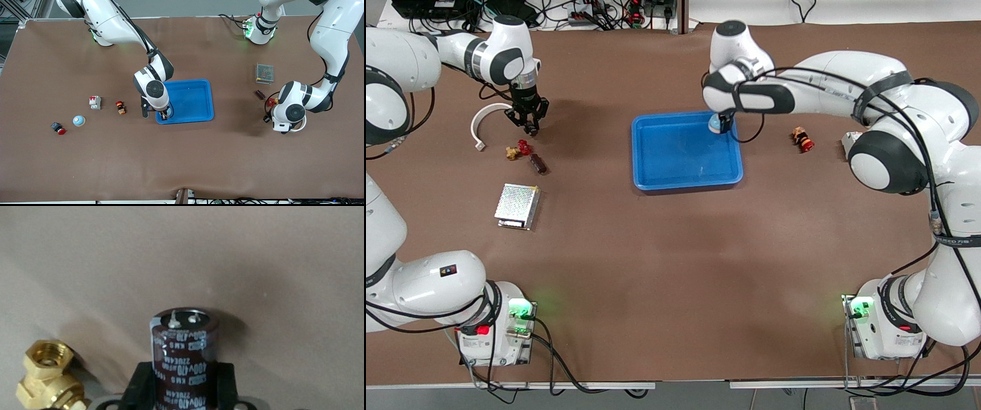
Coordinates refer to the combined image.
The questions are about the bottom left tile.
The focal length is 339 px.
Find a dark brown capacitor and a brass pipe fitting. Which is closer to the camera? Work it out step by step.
Dark brown capacitor: pixel (182, 365), depth ~ 13.7 cm
Brass pipe fitting: pixel (51, 377), depth ~ 19.1 cm
Comparison: 13.7 < 19.1
Closer to the camera: dark brown capacitor
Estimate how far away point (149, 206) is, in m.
0.17
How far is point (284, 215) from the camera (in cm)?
14.7
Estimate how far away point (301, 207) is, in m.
0.14
